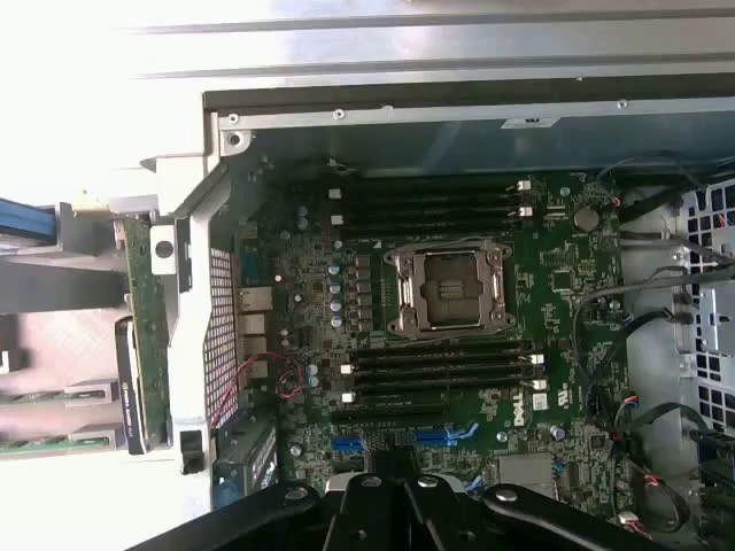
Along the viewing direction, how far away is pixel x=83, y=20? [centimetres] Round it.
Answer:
about 38 cm
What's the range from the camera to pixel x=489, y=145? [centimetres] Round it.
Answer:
about 29 cm
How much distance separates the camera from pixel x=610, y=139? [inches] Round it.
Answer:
about 11 in
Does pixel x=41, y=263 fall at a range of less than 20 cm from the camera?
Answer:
no
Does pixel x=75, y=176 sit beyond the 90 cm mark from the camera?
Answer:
no
